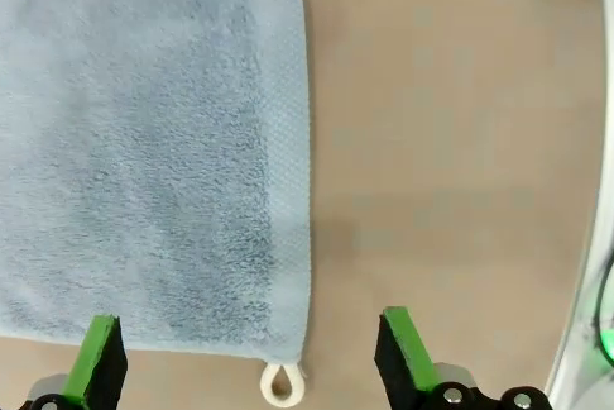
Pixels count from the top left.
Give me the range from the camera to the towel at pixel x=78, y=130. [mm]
195 millimetres
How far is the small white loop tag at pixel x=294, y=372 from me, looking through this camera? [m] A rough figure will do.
0.22 metres
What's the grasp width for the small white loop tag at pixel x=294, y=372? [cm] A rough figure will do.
2 centimetres
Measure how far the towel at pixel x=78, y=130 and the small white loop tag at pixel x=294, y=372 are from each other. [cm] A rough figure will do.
16 centimetres
